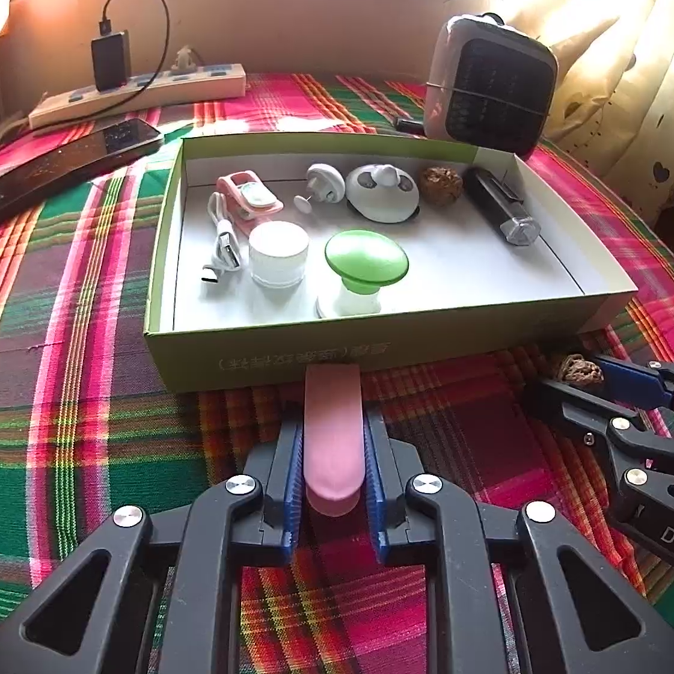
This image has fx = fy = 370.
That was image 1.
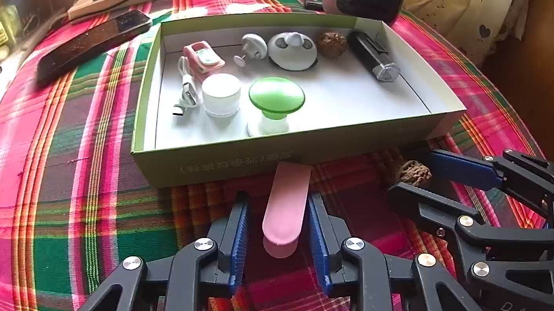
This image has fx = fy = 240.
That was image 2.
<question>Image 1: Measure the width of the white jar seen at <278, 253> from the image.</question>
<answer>1.0 inches</answer>
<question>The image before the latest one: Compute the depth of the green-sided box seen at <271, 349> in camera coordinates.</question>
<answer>4.6 inches</answer>
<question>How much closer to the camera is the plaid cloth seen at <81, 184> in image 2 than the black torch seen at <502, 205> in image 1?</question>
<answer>3.8 inches</answer>
